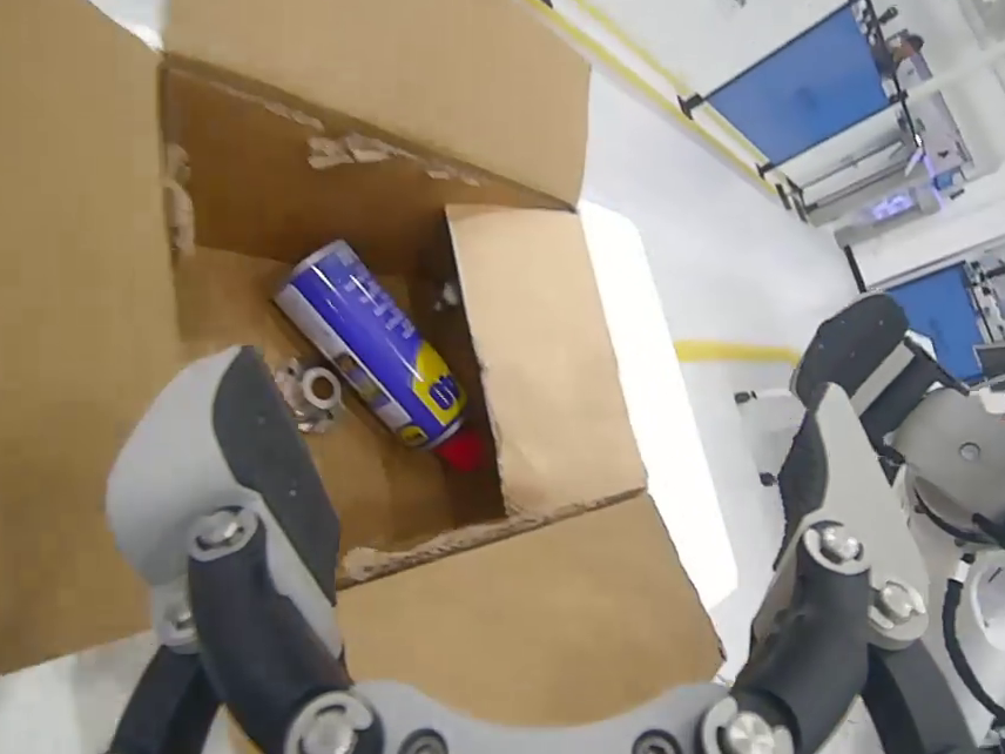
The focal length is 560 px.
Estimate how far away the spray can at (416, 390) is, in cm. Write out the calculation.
Real span: about 19.8 cm
Edge pixels: (301, 262), (480, 461)
Span in the image = sqrt((480 - 301)^2 + (461 - 262)^2) = 268 px
Distance from the camera = focal length * real span / span in the image = 560 * 19.8 / 268 = 41.4 cm
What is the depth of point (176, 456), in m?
0.08
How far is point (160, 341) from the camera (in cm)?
19.3
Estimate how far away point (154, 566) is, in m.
0.08
